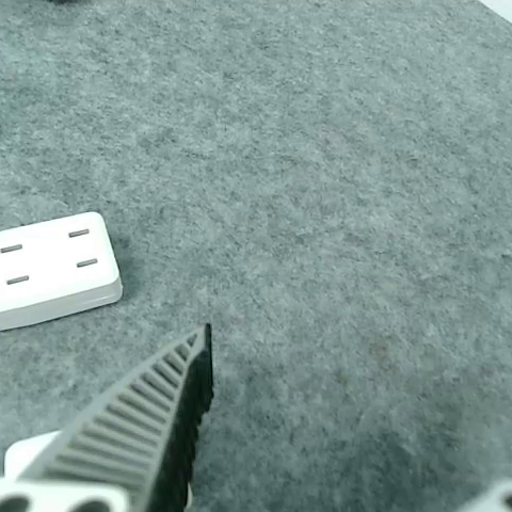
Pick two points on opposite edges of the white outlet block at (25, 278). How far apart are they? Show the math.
True size: about 3.3 cm
Opposite edges: (13, 229), (37, 323)
Size in pixels = sqrt((37 - 13)^2 + (323 - 229)^2) = 97 px
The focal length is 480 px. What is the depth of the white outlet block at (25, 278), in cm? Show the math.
Distance = focal length * true size / size in pixels = 480 * 3.3 / 97 = 16.3 cm
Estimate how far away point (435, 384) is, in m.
0.203
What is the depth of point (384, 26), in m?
0.320
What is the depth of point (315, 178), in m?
0.239
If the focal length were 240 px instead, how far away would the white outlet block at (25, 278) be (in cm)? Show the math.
Distance = focal length * true size / size in pixels = 240 * 3.3 / 97 = 8.2 cm
